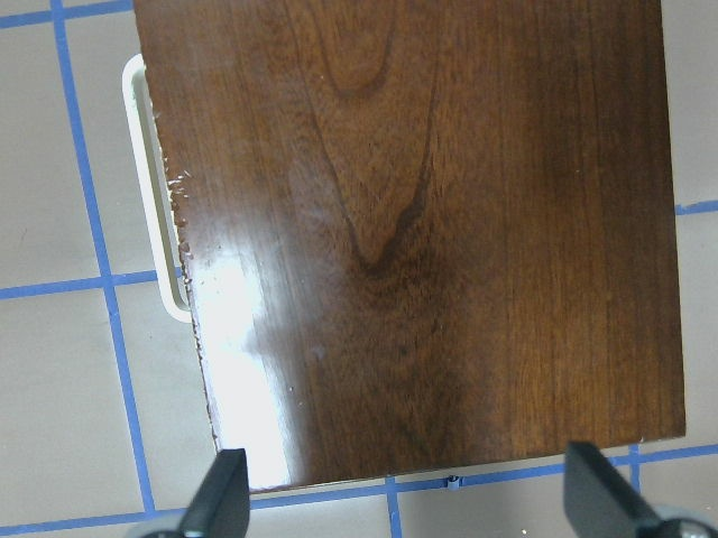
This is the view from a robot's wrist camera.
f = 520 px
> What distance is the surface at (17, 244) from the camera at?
48.5cm
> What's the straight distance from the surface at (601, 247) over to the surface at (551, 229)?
2.8cm
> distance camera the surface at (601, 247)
27.3cm
